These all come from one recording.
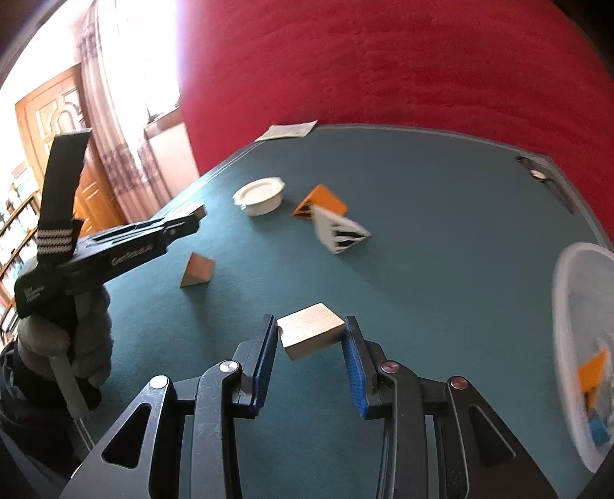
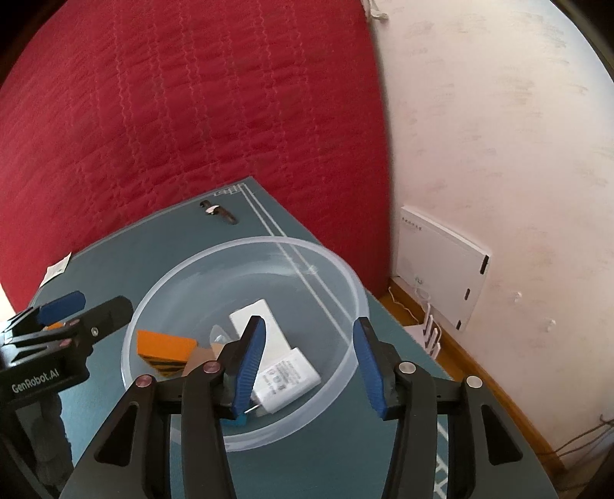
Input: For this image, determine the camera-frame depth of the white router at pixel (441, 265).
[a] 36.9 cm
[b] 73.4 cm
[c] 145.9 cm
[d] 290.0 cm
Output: b
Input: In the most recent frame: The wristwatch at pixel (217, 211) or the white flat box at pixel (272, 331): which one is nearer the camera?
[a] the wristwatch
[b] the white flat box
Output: b
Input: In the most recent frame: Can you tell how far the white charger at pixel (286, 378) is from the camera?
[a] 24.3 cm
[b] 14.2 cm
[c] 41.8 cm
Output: b
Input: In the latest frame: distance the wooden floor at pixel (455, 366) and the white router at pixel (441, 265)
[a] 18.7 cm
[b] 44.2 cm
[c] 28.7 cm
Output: b
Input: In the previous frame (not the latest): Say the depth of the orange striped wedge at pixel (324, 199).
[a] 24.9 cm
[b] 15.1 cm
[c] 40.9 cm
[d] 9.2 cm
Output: a
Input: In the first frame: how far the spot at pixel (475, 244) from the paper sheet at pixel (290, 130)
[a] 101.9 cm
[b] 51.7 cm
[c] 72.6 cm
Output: b
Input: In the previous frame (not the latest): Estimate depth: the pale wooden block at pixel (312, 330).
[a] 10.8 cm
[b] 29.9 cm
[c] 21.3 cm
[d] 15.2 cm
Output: a
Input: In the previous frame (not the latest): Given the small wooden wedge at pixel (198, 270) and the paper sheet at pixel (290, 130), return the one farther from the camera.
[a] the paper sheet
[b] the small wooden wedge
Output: a
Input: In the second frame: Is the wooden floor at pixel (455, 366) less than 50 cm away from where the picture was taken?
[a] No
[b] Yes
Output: a
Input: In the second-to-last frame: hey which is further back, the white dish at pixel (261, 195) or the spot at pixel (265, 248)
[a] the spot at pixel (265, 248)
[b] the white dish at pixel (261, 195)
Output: b
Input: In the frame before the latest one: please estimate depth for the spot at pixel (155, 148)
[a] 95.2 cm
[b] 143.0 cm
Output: b
